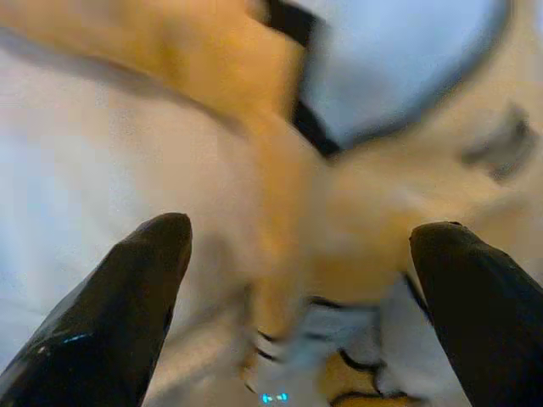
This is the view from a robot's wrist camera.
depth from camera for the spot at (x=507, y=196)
11.6 cm.
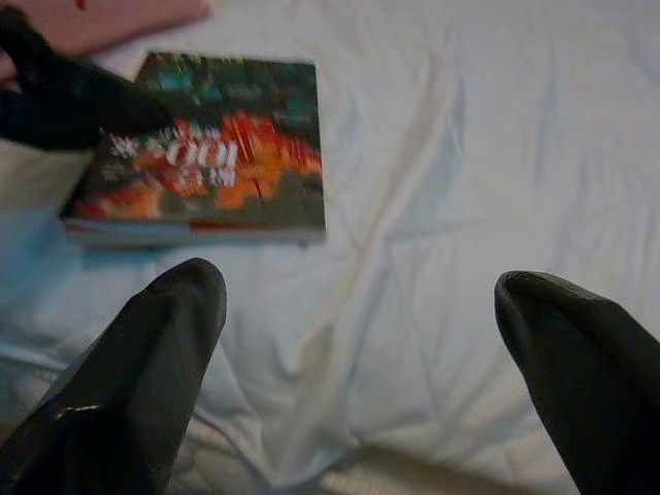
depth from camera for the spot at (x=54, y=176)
28.1 cm.
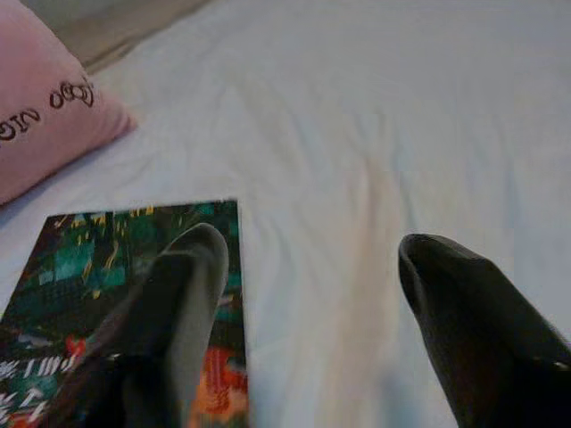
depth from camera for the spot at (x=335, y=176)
31.5 cm.
